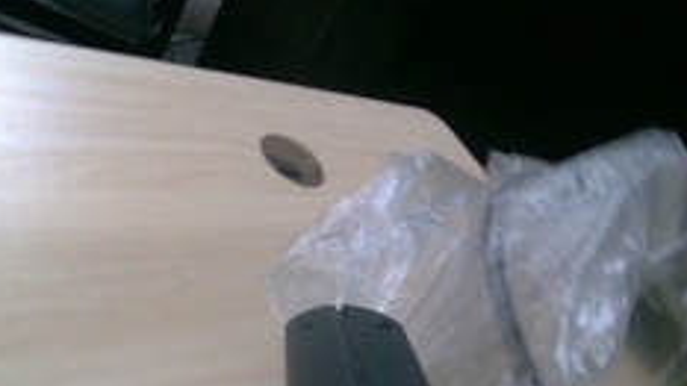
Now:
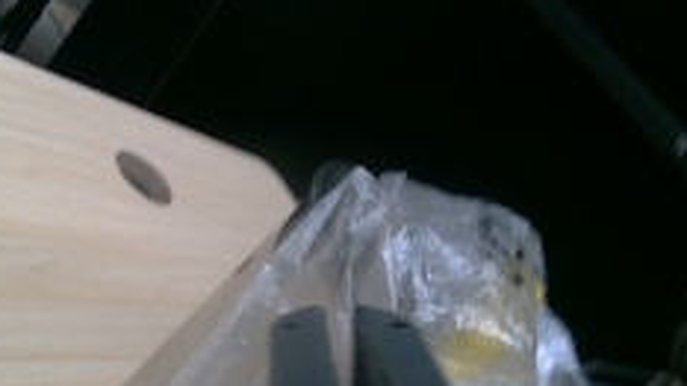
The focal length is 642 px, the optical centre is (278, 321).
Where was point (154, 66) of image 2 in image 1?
[313, 13]
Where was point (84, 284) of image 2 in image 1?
[231, 297]
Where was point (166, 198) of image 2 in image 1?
[317, 178]
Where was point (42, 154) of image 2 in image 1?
[183, 160]
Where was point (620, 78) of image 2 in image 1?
out of view
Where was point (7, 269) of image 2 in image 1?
[151, 296]
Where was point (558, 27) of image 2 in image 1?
out of view
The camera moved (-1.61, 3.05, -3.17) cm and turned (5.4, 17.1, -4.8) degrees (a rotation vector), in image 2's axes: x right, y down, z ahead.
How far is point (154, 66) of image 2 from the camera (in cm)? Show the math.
In image 1: (313, 13)
Lens distortion: small
With the camera's turn undone = (313, 13) rotated by (-5.4, -17.1, 4.8) degrees = (144, 75)
Disparity in x = 144 - 154 = -10 px
Pixels from centre = 144 - 278 = -134 px
Depth = (focal length * move right - pixels from centre * move ahead) / disparity = (642 * (-1.61) - (-134) * (-3.17)) / (-10) = (-1033.62 - 424.78) / (-10) = -1458.4 / (-10) = 145.8 cm
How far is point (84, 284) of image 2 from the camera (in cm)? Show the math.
In image 1: (231, 297)
Lens distortion: small
With the camera's turn undone = (231, 297) rotated by (-5.4, -17.1, 4.8) degrees = (28, 346)
Disparity in y = 346 - 284 = 62 px
Pixels from centre = 346 - 321 = 25 px
Depth = (focal length * move down - pixels from centre * move ahead) / disparity = (642 * 3.05 - 25 * (-3.17)) / 62 = (1958.1 - (-79.25)) / 62 = 2037.35 / 62 = 32.9 cm
